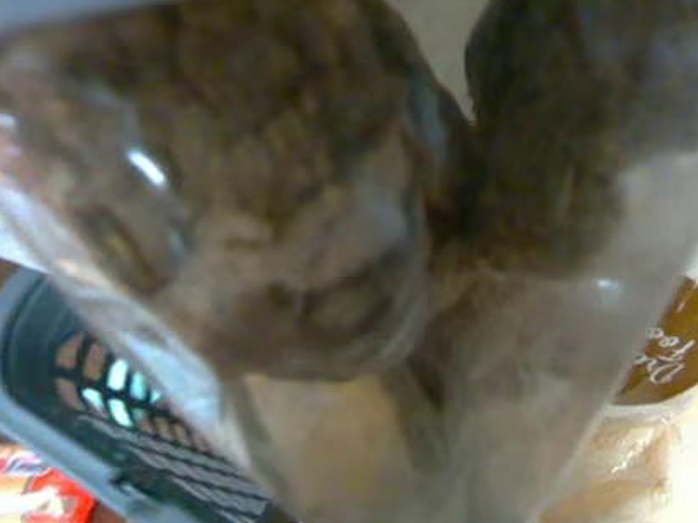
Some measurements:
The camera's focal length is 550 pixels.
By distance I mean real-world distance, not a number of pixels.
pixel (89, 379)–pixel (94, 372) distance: 0.6 centimetres
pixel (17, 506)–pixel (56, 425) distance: 33.8 centimetres
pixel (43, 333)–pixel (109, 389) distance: 5.5 centimetres
